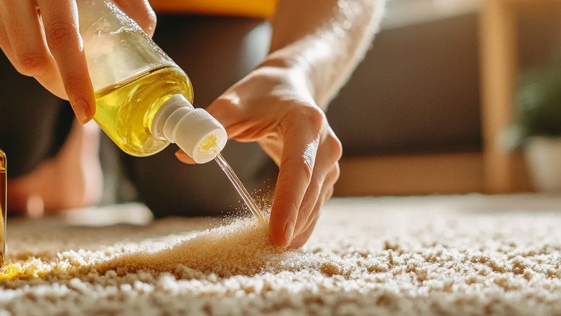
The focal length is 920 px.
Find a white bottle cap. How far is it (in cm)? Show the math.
Position in the image: (190, 128)
Edge pixels: (158, 108), (221, 149)
Size in the image = √((221 − 158)² + (149 − 108)²) = 75 px
True size ≈ 3.9 cm
Distance from the camera = focal length × true size ÷ size in the image = 920 × 3.9 ÷ 75 = 47.8 cm
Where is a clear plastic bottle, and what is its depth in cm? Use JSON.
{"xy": [141, 87], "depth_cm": 50.7}
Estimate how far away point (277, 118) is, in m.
0.558
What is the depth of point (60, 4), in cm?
48.6
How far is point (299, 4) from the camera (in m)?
0.756
